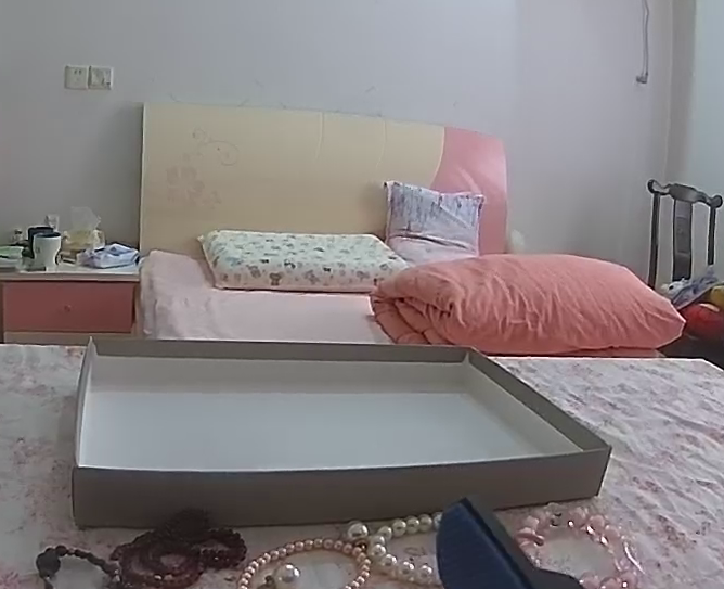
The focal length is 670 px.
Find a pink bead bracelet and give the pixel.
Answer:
[589,554]

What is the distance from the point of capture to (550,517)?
367mm

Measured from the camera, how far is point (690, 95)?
303.8cm

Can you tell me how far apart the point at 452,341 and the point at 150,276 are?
3.447 ft

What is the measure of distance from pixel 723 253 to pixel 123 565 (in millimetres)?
3205

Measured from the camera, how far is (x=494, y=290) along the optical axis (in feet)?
4.903

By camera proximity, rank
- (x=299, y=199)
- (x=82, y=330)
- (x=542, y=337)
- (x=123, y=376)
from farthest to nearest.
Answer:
(x=299, y=199)
(x=82, y=330)
(x=542, y=337)
(x=123, y=376)

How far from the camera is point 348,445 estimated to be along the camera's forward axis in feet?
1.425

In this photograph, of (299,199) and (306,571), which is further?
(299,199)

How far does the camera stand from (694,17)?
9.634 ft

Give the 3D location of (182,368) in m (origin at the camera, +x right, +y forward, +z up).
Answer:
(-0.137, 0.495, -0.057)

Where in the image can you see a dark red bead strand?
[178, 551]

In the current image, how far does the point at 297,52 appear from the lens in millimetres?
2416

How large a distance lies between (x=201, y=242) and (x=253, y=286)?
426 millimetres

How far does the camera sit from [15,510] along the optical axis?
0.968ft

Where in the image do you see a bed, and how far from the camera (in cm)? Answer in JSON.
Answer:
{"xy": [384, 290], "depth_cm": 184.9}

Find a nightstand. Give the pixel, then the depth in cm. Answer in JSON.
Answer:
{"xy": [64, 293], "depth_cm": 195.9}

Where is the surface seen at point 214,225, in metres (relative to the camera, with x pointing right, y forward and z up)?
(-0.530, 2.361, 0.253)

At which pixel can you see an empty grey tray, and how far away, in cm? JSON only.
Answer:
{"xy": [339, 484], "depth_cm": 33.3}

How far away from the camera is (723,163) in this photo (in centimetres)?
286.7

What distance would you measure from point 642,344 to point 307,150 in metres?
1.415

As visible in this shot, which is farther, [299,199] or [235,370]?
[299,199]
